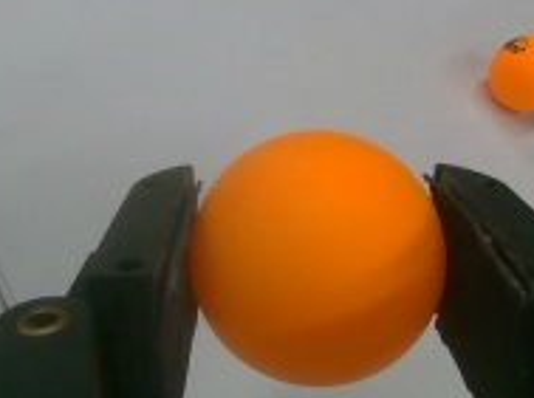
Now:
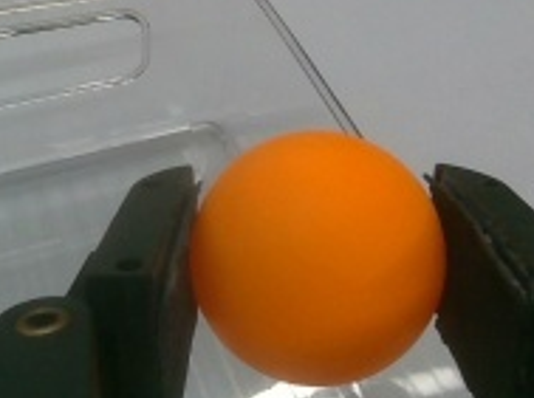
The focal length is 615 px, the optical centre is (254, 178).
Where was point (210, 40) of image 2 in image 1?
out of view
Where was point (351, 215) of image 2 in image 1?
moved
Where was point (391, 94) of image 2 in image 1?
[119, 95]
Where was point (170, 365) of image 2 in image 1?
on the gripper
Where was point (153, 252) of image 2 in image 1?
on the gripper
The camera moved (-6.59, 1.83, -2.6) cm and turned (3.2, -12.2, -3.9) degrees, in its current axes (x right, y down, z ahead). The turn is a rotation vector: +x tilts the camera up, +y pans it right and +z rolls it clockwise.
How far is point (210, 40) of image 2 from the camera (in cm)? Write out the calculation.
In image 1: out of view, so can't triangulate
Depth ≈ 30.6 cm
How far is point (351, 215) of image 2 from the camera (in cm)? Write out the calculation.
In image 1: it moved, so can't triangulate
Depth ≈ 7.7 cm
